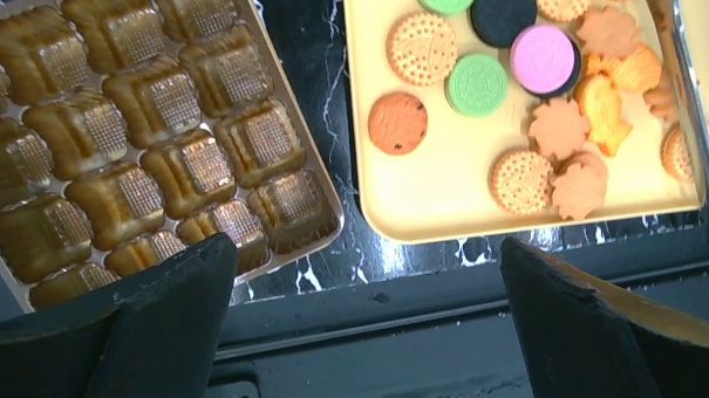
(1) If the goal is alignment with the brown moulded tray at column 151, row 125, is the correct sideways move for the gripper right or left?
Solution: Left.
(2) If the robot picked up the brown moulded tray at column 151, row 125, would it need to carry it left or right to reach the yellow tray at column 387, row 182?
Solution: Right.
(3) would the gripper's fingertips end up short of the yellow tray at column 387, row 182 after going 290 millimetres forward?
Solution: No.
